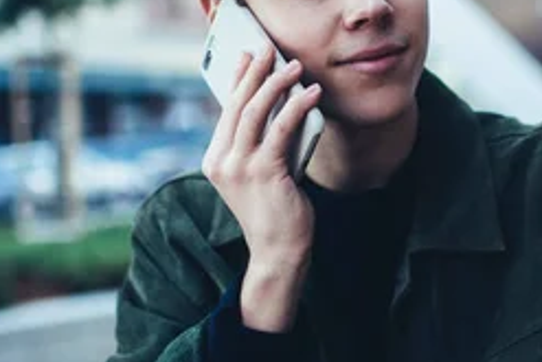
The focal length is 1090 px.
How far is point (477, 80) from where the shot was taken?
21.6 meters

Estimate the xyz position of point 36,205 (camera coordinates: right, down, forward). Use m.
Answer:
(-4.91, 0.50, 23.62)

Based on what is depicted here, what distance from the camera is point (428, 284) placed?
5.75 ft

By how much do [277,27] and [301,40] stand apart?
0.18 feet

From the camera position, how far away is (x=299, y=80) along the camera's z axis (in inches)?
68.5

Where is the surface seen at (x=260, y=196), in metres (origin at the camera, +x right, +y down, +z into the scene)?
(-0.02, 0.02, 1.60)

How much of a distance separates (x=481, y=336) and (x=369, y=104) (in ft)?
1.37

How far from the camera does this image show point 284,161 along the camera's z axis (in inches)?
63.9

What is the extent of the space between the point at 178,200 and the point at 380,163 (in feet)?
1.19

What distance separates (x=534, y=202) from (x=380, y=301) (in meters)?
0.30

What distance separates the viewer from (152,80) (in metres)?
53.0

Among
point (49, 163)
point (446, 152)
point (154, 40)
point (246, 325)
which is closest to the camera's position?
point (246, 325)

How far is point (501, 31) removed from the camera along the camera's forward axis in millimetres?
21226

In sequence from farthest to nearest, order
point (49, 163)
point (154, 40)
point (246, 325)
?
point (154, 40) > point (49, 163) > point (246, 325)

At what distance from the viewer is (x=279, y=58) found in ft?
5.69

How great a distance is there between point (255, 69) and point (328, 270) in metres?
0.37

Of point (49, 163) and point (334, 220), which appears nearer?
point (334, 220)

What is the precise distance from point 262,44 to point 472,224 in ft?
1.47

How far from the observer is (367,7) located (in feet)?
5.62

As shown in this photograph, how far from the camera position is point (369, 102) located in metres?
1.76

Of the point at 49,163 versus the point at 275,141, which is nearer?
the point at 275,141

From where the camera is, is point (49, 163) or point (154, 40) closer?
point (49, 163)

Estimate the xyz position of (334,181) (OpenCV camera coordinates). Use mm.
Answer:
(112, 0, 1912)
